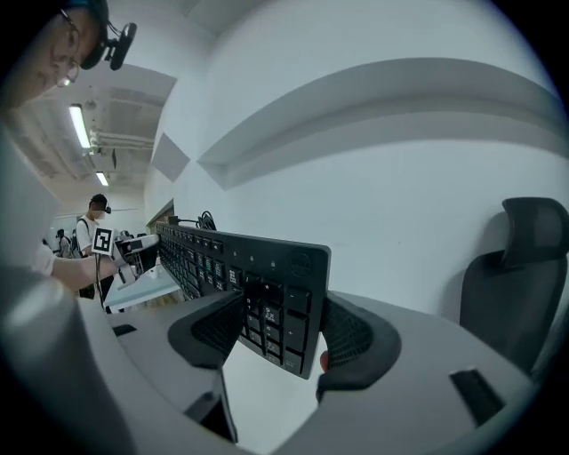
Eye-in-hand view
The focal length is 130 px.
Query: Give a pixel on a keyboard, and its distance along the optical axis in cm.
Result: 232,267, 11.4cm
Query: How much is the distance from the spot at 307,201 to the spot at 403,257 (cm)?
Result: 34.2cm.
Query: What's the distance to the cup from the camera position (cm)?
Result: Not found.
